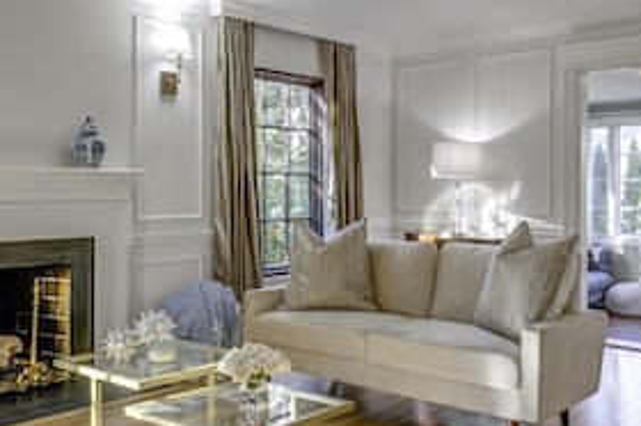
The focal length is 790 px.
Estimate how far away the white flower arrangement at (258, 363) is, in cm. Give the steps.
Endpoints: (217, 368), (290, 361)
True size ≈ 28.6 cm
Apparent size = √((290 − 217)² + (368 − 361)²) = 73 px
Distance = focal length × true size / apparent size = 790 × 28.6 / 73 = 309.5 cm
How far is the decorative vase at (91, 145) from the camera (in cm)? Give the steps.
Endpoints: (89, 116), (89, 167)
True size ≈ 30.4 cm
Apparent size = 167 − 116 = 51 px
Distance = focal length × true size / apparent size = 790 × 30.4 / 51 = 470.9 cm
